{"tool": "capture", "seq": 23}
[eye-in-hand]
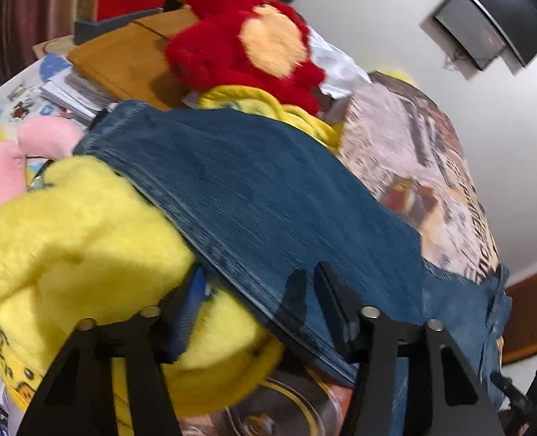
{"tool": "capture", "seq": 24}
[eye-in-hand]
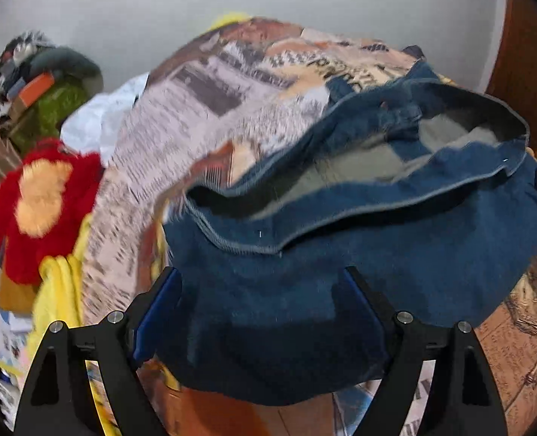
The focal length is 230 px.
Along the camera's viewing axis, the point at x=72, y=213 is 28.1 centimeters out.
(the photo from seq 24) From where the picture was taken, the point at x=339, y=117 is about 19.7 centimeters away.
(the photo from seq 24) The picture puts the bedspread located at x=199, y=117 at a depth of 33.2 centimeters.
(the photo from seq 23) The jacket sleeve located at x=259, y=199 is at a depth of 14.4 centimeters.
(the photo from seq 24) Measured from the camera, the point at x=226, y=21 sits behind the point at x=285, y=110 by 61.4 centimeters.
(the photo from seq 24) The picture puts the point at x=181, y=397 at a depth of 16.0 centimeters.
